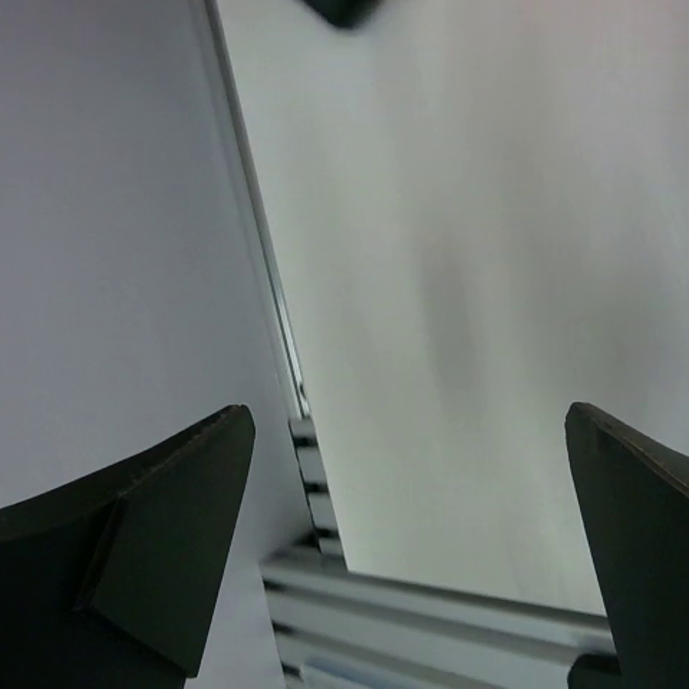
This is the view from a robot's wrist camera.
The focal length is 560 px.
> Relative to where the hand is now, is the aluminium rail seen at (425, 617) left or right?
Confirmed: right.
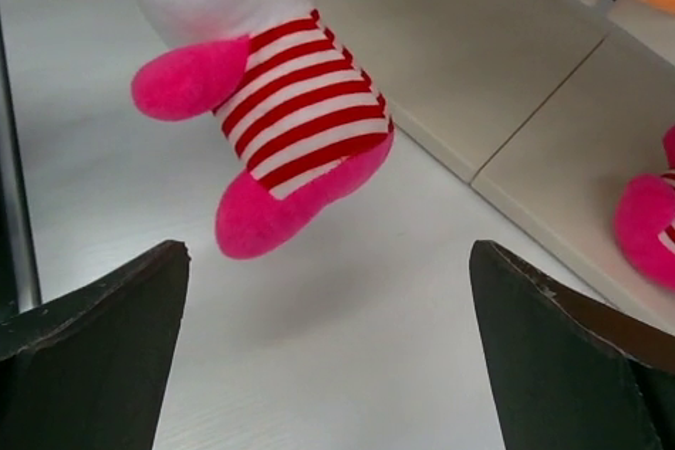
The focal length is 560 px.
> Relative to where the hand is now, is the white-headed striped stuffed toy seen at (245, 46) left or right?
Confirmed: left.
